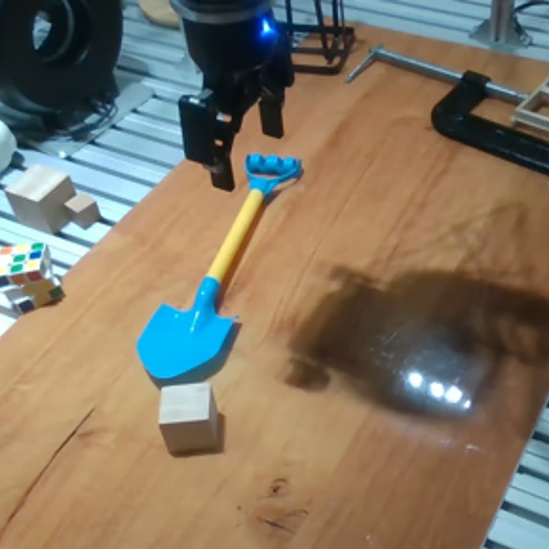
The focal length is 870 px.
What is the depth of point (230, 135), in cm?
76.7
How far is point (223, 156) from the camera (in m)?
0.77
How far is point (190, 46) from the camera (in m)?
0.73
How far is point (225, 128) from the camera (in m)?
0.76
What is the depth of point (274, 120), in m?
0.85
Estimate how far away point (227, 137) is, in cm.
76.3
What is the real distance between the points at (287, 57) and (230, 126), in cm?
10.3
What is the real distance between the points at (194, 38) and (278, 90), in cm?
11.1
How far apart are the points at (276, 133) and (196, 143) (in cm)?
12.2
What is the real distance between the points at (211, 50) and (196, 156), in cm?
9.1
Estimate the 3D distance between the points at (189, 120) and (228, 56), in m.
0.06
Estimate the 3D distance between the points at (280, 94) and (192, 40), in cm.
12.1
